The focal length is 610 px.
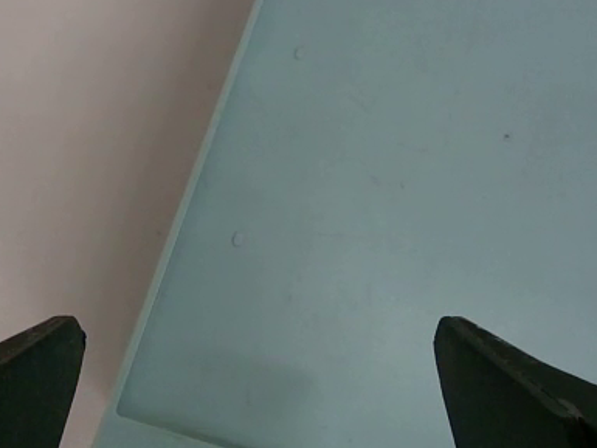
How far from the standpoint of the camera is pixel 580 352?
23.5 centimetres

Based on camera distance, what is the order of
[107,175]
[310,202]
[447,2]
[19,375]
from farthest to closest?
[107,175]
[447,2]
[310,202]
[19,375]

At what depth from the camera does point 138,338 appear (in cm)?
19.6

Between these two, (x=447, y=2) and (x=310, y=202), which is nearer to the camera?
(x=310, y=202)

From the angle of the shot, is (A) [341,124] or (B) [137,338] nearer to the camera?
(B) [137,338]

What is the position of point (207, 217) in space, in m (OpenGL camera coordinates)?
(-0.033, 0.002, -0.217)

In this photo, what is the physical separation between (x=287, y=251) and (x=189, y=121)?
206mm

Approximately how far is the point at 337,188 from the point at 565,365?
4.40 inches

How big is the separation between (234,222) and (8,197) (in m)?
0.210

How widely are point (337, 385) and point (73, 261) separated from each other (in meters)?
0.213

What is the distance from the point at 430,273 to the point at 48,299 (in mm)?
233

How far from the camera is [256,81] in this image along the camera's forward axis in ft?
0.771

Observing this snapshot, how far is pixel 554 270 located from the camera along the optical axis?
24.2cm

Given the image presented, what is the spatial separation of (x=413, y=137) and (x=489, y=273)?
0.201 ft

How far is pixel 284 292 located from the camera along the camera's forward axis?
0.709 feet

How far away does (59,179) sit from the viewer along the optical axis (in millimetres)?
372

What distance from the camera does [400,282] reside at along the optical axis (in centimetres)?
22.7

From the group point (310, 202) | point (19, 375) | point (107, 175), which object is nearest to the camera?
point (19, 375)

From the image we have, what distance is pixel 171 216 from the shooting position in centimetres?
38.0

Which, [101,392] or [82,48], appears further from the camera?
[82,48]

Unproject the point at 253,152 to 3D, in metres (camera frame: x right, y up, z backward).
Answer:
(-0.017, 0.026, -0.227)

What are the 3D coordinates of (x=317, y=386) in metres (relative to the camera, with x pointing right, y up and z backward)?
(0.006, -0.057, -0.210)

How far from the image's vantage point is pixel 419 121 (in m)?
0.247
